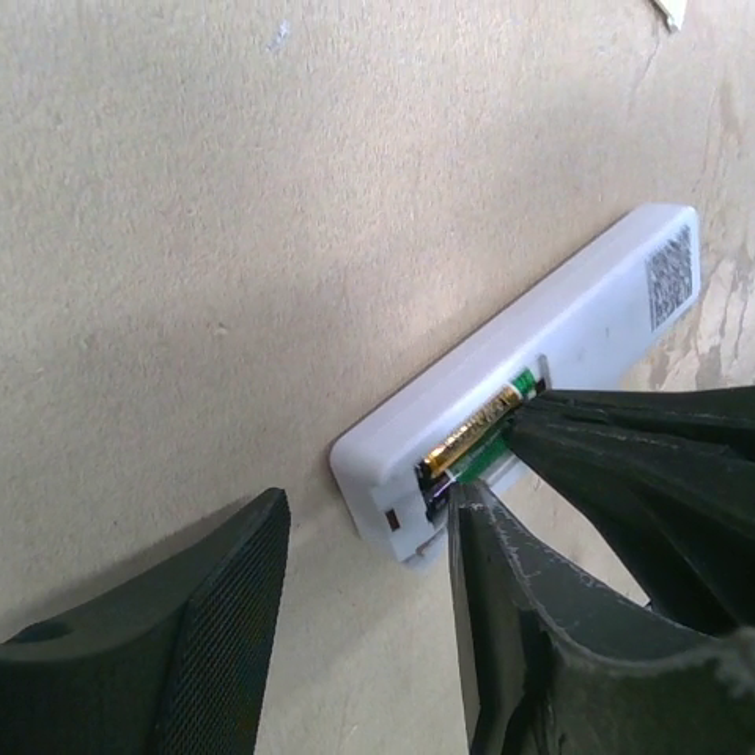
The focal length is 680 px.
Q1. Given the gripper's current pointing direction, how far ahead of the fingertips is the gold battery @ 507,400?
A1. Something like 3.2 cm.

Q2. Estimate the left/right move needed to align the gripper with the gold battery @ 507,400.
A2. About 3.2 cm to the right.

